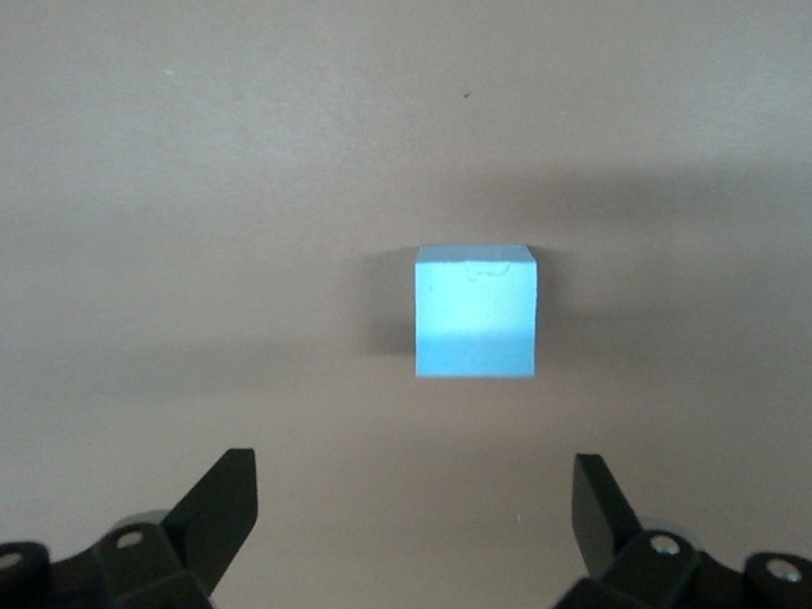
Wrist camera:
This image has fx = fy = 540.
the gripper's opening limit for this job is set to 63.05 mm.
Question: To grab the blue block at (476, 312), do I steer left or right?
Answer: To bring the tool in line with the blue block at (476, 312), nudge it right.

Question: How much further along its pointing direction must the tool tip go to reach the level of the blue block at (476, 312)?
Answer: To be level with the blue block at (476, 312), the gripper must still advance 0.100 metres.

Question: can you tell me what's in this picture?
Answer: a small light blue cube sits on a plain greyish surface, with two black gripper fingers reaching in from the bottom corners.

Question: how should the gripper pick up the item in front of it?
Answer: grip it squarely by two opposite sides

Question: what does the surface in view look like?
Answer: it's a plain, flat greyish-beige surface with some soft shadows on it.

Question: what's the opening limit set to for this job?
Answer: 63.05 mm

